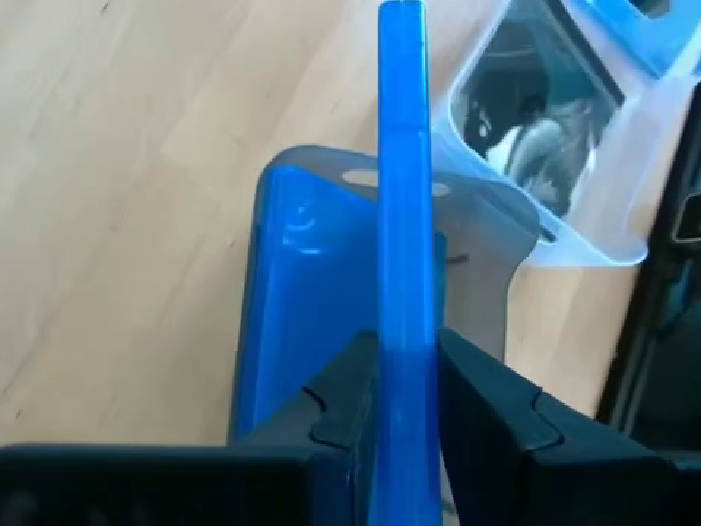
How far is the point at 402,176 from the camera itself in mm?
101

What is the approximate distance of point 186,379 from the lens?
0.251m

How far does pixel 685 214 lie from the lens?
35.4 cm

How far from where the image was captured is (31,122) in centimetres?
24.5

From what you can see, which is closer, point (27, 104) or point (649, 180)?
point (27, 104)

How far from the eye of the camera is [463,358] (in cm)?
8.6

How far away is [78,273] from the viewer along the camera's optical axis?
24.2 centimetres

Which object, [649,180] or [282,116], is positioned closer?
[282,116]

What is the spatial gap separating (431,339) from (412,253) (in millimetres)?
17

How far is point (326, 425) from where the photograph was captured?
6.2cm

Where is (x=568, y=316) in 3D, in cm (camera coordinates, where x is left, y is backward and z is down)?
(-15.5, -33.6, 3.8)

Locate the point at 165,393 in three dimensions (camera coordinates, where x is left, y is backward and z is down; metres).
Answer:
(0.097, -0.246, 0.069)

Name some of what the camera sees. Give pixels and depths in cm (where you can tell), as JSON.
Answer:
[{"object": "grey tray", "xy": [488, 250]}, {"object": "blue case", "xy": [403, 174], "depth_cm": 10.1}]

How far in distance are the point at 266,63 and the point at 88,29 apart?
0.099 m

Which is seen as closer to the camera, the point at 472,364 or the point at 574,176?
the point at 472,364

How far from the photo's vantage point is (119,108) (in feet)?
0.853

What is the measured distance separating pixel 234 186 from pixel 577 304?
0.251 m

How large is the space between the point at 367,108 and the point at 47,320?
22.1 cm
